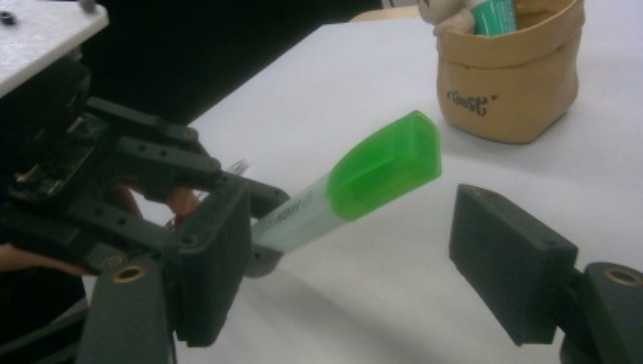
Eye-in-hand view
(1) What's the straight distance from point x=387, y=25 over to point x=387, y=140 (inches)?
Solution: 16.8 inches
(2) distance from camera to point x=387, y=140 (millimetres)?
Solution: 105 millimetres
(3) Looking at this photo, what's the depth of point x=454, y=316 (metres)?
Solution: 0.157 metres
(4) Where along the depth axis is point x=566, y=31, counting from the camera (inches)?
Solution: 6.8 inches
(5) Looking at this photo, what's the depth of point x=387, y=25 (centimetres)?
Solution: 46.6 centimetres
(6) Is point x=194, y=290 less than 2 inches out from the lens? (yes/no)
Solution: no
